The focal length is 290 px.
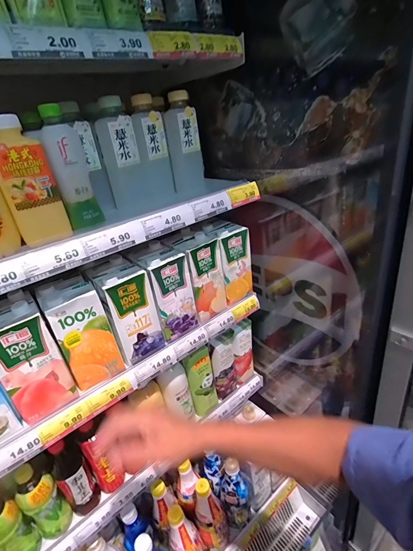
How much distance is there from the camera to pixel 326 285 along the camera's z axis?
0.660 metres

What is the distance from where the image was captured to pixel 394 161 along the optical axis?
1.486 ft

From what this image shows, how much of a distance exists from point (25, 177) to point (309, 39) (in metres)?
0.522

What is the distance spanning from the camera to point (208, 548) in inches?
33.41

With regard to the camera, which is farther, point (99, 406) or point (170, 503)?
point (170, 503)

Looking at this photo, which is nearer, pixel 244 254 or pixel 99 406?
pixel 99 406

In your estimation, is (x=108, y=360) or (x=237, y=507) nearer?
(x=108, y=360)

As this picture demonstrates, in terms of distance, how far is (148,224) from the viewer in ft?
1.757

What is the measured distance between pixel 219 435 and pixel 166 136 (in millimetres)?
566

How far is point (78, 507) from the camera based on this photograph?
0.653 m

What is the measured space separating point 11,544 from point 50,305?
0.481m

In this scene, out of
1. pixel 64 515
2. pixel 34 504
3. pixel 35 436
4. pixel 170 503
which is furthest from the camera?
pixel 170 503

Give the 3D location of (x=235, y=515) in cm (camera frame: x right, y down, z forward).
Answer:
(8.5, 70.9, 86.3)

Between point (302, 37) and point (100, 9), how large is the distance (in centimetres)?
33.7

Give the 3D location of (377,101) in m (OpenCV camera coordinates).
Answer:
(0.274, -0.279, 0.469)

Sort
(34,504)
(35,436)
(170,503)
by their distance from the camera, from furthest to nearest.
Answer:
1. (170,503)
2. (34,504)
3. (35,436)

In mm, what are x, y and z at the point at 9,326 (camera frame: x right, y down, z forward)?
(-314, 81, 467)

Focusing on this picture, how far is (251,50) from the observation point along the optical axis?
0.596m

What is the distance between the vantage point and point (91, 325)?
0.544 metres

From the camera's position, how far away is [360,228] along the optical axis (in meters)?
0.996

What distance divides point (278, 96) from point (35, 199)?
0.494 meters

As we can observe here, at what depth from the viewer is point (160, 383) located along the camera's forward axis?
733 mm

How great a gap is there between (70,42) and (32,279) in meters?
0.331
